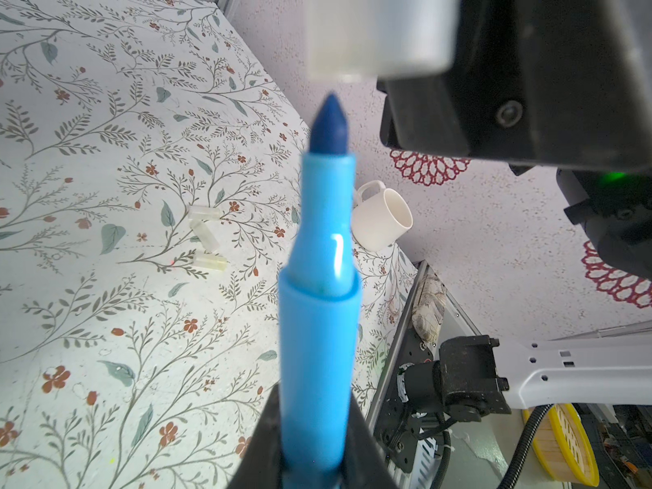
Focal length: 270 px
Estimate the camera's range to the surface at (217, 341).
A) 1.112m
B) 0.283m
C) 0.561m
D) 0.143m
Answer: B
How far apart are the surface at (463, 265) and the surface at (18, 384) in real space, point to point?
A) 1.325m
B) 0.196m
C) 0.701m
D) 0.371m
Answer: C
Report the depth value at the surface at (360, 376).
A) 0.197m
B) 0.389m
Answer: B
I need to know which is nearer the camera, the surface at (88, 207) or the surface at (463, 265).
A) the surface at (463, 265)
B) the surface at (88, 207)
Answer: B
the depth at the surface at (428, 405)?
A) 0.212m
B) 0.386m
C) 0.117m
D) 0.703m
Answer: B
